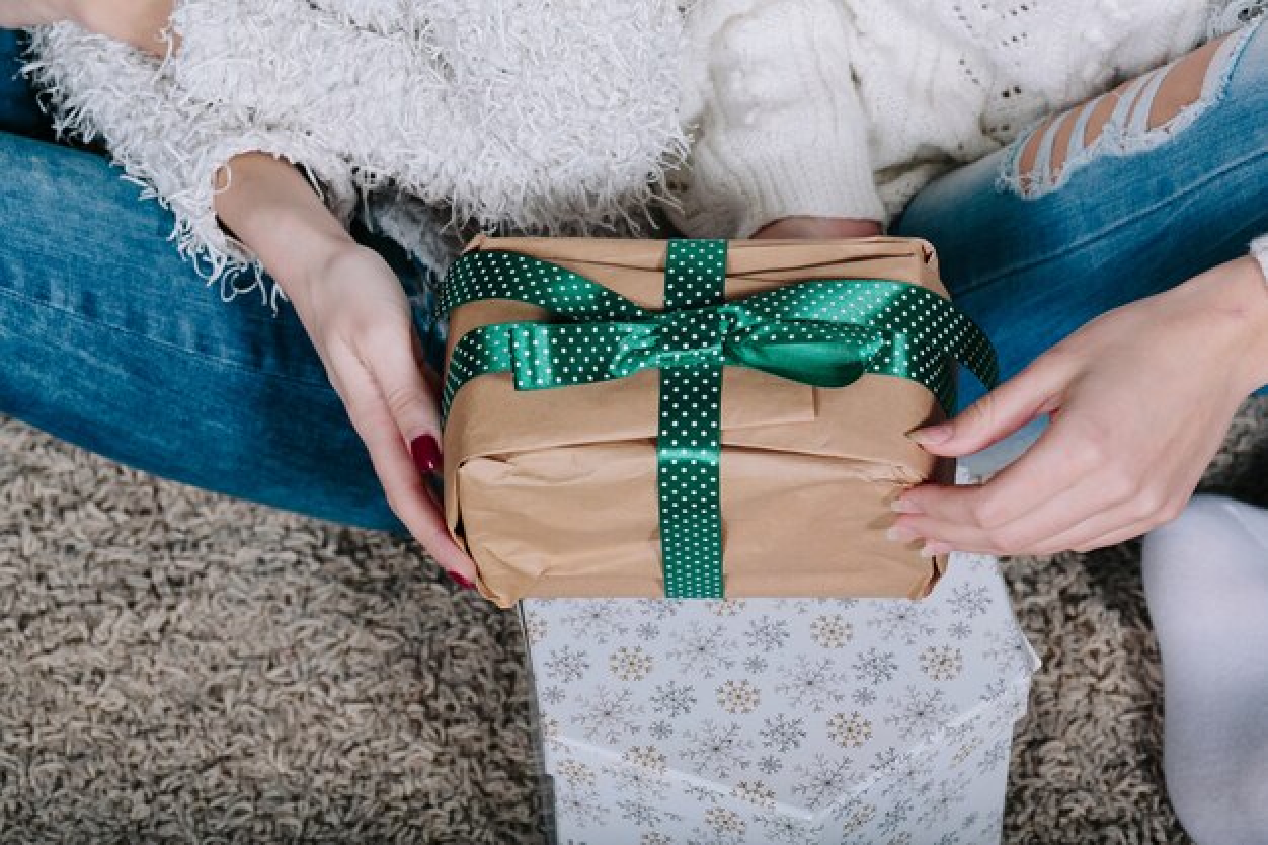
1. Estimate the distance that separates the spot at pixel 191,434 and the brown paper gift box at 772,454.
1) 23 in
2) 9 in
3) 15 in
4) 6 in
3
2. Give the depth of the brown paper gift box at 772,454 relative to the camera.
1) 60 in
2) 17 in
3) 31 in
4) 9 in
3
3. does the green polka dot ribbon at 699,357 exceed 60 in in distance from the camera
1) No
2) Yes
1
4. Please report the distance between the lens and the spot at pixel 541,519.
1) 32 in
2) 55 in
1
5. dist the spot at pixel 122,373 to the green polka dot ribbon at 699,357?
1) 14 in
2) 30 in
1
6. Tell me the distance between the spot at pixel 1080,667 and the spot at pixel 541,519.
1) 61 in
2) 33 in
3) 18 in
3
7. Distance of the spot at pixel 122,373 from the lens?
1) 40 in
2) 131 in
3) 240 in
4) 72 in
1
